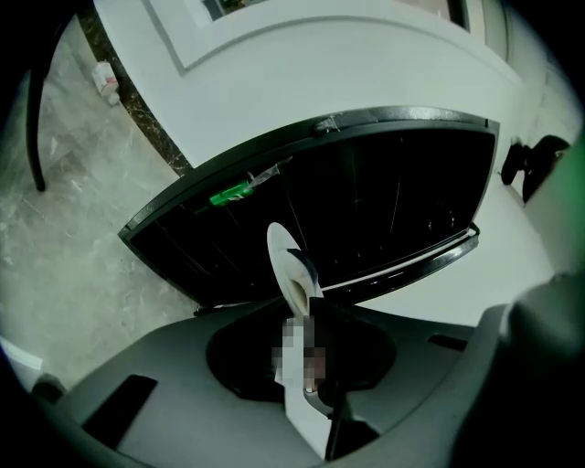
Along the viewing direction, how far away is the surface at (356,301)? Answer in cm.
About 31.7cm
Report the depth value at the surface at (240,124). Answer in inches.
About 14.4in
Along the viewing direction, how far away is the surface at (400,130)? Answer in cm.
About 13.3cm
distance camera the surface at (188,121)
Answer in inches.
About 12.3in
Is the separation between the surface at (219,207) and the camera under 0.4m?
Yes
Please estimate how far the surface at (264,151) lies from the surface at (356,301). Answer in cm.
About 37.4cm
